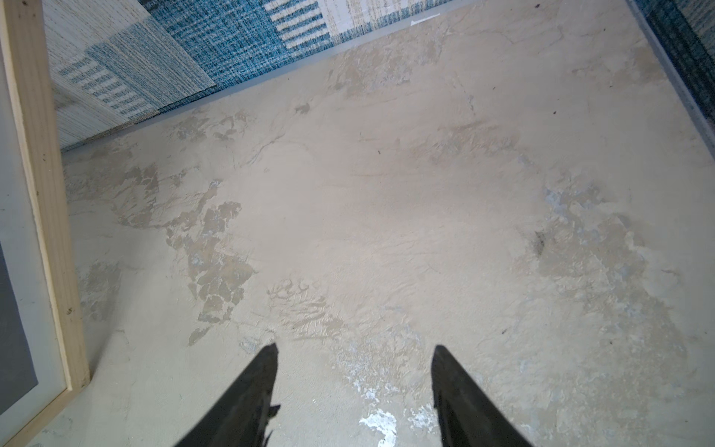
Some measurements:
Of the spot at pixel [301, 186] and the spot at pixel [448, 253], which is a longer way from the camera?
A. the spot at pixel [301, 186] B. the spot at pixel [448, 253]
A. the spot at pixel [301, 186]
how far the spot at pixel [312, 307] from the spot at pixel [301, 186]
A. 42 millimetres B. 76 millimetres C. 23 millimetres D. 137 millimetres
D. 137 millimetres
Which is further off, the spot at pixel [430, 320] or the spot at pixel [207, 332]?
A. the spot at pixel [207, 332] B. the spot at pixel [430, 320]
A. the spot at pixel [207, 332]
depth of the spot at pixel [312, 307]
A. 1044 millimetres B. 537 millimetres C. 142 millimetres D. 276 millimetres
D. 276 millimetres
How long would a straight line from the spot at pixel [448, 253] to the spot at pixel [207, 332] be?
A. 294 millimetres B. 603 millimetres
A. 294 millimetres
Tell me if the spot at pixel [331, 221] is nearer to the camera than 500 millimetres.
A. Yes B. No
A. Yes
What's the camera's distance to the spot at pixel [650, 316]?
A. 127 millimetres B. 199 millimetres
B. 199 millimetres
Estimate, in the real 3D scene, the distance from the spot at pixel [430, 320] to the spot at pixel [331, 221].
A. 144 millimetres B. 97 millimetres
A. 144 millimetres
